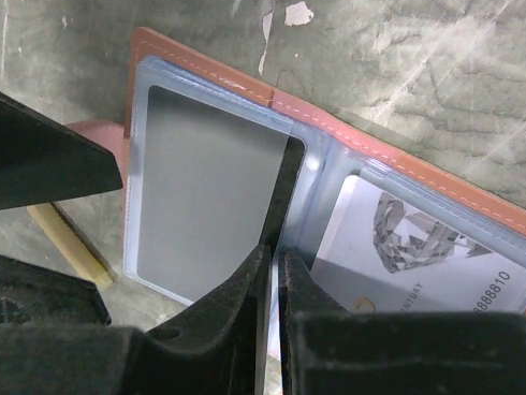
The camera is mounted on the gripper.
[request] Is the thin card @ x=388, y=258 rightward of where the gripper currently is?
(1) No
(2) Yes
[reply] (2)
